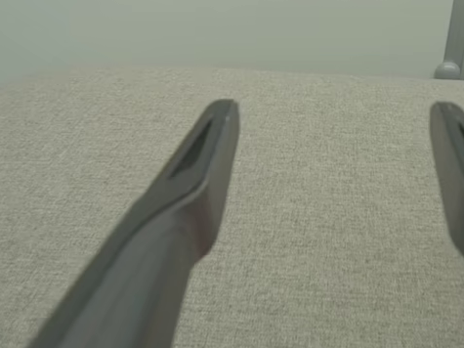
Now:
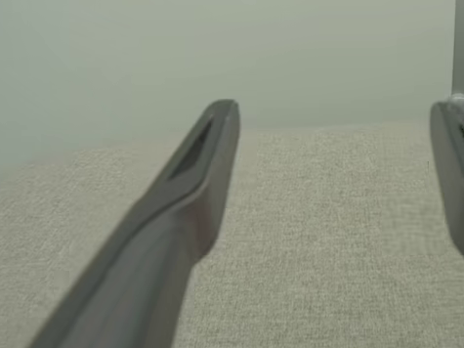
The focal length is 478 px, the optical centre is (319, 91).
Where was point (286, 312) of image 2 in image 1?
[274, 223]
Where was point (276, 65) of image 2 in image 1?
[276, 14]
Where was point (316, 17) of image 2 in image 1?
out of view
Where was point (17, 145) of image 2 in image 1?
[9, 66]
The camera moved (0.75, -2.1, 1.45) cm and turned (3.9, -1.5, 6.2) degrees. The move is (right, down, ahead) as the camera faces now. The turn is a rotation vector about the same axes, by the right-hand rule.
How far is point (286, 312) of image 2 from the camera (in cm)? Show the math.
Match in image 1: (274, 223)
Lens distortion: small
With the camera's turn undone = (274, 223) rotated by (-3.9, 1.5, -6.2) degrees = (302, 262)
Parallax in y = 262 - 312 = -50 px
Pixels from centre = 262 - 91 = 171 px
Depth = (focal length · move down - pixels from centre · move ahead) / parallax = (478 · (-2.1) - 171 · 1.45) / (-50) = (-1003.8 - 247.95) / (-50) = -1251.75 / (-50) = 25.0 cm
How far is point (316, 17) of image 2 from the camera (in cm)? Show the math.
Match in image 1: out of view, so can't triangulate
Depth ≈ 68.9 cm
